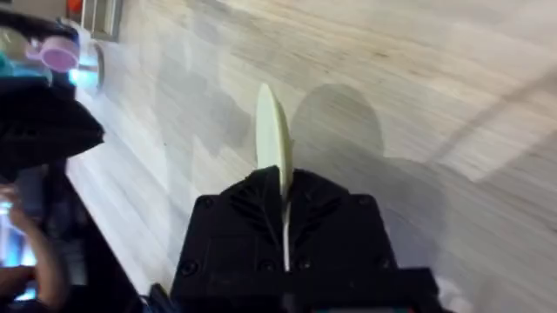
**Question:** The point at (527,82) is less than 5 inches from camera, true?
**Answer:** no

**Question:** distance from camera to the point at (431,211)? Roughly is fine.
**Answer:** 9 inches

**Question:** closer one? the point at (492,138) / the point at (177,167)
**Answer:** the point at (492,138)

